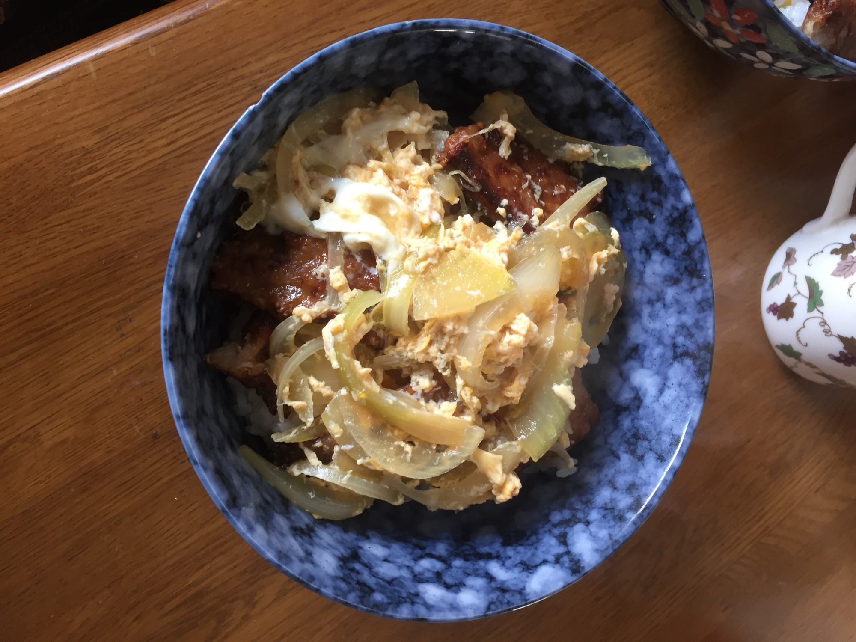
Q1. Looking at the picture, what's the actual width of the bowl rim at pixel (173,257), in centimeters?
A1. 15.3

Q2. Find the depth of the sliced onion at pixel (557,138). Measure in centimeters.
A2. 25.0

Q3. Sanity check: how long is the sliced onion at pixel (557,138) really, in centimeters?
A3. 5.4

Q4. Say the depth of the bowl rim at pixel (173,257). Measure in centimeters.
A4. 20.2

